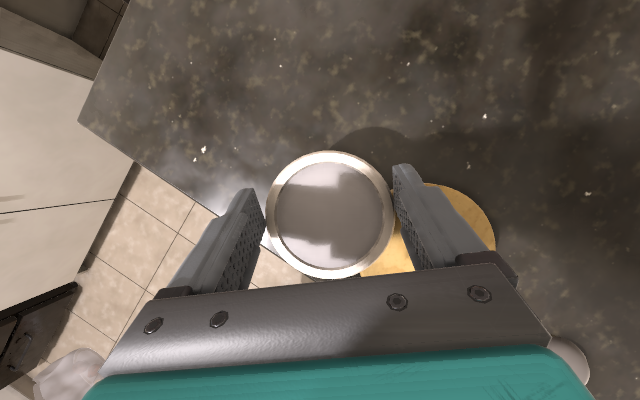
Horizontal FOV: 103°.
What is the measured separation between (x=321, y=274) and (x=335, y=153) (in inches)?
2.98

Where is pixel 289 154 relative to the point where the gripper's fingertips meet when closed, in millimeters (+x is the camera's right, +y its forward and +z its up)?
(-28, 59, 36)

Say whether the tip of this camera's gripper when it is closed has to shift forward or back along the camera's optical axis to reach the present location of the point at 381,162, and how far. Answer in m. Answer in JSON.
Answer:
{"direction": "forward", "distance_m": 0.052}

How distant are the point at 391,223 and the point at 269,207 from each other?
0.247ft

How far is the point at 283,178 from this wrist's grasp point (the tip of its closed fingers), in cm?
2.8

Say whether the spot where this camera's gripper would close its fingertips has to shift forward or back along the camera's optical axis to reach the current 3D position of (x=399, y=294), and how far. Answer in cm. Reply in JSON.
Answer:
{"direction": "back", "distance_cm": 9.4}

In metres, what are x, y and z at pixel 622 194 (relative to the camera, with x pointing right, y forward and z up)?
(0.227, 0.191, 0.004)

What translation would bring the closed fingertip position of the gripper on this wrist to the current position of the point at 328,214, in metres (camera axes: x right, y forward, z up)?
(0.002, 0.004, -0.011)

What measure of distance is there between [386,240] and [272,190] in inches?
2.99

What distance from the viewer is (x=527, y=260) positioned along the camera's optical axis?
203mm

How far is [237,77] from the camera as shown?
0.688 ft

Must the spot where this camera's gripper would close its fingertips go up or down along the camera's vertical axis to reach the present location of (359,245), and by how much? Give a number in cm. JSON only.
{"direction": "down", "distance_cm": 3.0}

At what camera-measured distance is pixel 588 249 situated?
198 millimetres

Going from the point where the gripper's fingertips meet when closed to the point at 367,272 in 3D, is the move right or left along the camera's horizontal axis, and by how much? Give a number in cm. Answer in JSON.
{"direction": "right", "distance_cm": 3.3}

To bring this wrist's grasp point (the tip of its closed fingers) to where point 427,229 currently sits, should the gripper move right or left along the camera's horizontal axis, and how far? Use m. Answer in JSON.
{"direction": "right", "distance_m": 0.036}

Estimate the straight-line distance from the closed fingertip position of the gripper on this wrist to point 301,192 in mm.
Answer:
15

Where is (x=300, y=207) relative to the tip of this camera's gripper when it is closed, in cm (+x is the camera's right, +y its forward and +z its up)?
(-1.5, 0.5, -0.7)

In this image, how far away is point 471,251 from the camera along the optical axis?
0.257ft

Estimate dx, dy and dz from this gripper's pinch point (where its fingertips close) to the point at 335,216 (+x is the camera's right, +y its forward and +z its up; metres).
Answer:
(0.007, 0.004, -0.012)

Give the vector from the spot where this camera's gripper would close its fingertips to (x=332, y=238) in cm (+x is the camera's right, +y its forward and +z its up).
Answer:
(0.5, 0.6, -2.6)
